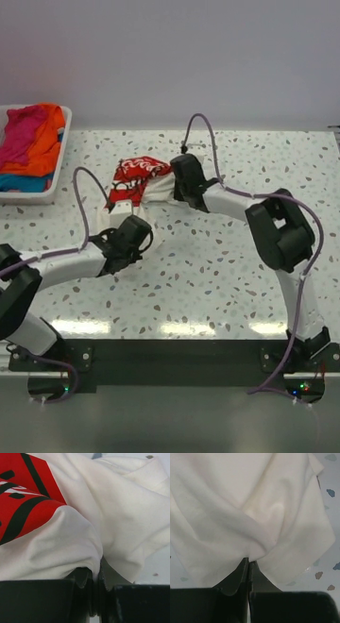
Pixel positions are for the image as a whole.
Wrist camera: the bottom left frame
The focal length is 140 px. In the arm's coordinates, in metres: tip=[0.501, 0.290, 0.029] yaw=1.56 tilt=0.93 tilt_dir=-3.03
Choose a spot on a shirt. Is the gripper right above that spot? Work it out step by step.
Shirt: at (136, 513)
Spot straight below the gripper: (95, 557)
Gap right in the image: about 0.042 m
Gap up in the image: about 0.043 m
Image right, in the arm's axes = (cos(yaw), sin(yaw)) = (cos(1.56), sin(1.56)) = (0.011, 1.000)
Image up, in the arm's axes = (-sin(yaw), cos(yaw)) = (-1.000, 0.011)
Move = gap right * image right + gap up * image up = 0.042 * (0.011, 1.000) + 0.043 * (-1.000, 0.011) = (-0.043, 0.042) m
New position = tip + move = (0.501, 0.290) + (-0.043, 0.042) = (0.458, 0.332) m
Distance to move = sqrt((-0.043)^2 + 0.042^2) = 0.060 m
Lined up (within 0.02 m)? 0.060 >= 0.02, so no
